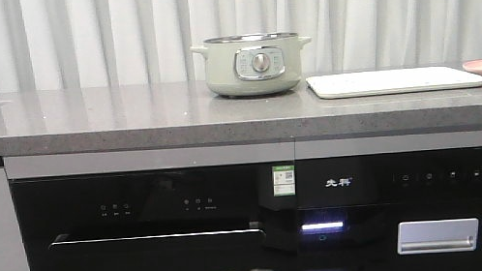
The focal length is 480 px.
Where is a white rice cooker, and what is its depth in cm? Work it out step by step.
Pixel: (254, 64)
Endpoints: (205, 67), (300, 62)
Span in pixels = sqrt((300 - 205)^2 + (67 - 62)^2) = 95 px
Actual span ≈ 23.1 cm
Distance from the camera = focal length * actual span / span in pixels = 480 * 23.1 / 95 = 116.7 cm
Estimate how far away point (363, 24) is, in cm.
146.5
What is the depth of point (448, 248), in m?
1.033
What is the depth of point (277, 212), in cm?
100.9
